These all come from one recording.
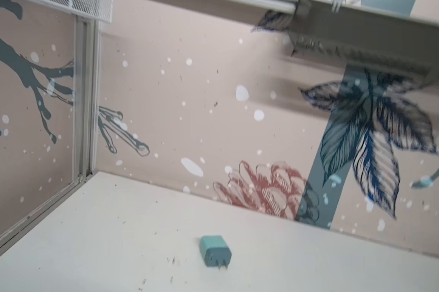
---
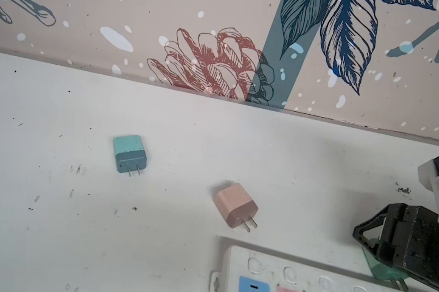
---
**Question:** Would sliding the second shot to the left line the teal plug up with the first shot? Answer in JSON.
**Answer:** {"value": "no"}

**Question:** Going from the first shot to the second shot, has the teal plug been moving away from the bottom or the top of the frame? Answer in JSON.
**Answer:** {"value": "the bottom"}

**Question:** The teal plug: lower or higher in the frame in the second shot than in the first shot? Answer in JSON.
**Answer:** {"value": "higher"}

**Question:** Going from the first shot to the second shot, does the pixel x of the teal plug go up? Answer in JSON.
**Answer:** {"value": "no"}

